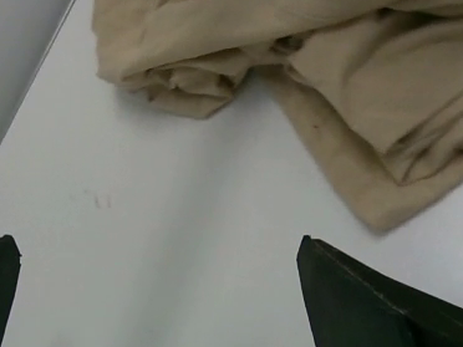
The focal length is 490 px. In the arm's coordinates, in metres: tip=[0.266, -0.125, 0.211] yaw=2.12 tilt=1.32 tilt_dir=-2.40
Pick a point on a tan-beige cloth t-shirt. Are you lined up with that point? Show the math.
Tan-beige cloth t-shirt: pixel (382, 16)
Spot straight below the gripper: (370, 316)
Error right in the picture ≈ 0.049 m
Error up in the picture ≈ 0.182 m
Picture right, in the arm's axes = (cos(yaw), sin(yaw)) = (cos(2.12), sin(2.12)) = (-0.522, 0.853)
Picture up, in the arm's axes = (-sin(yaw), cos(yaw)) = (-0.853, -0.522)
Move = error right × picture right + error up × picture up = 0.049 × (-0.522, 0.853) + 0.182 × (-0.853, -0.522) = (-0.181, -0.053) m
Goal = tip + move = (0.266, -0.125) + (-0.181, -0.053) = (0.085, -0.178) m
Distance to move = √((-0.181)² + (-0.053)²) = 0.189 m
Lined up (within 0.02 m)? 0.189 ≥ 0.02, so no
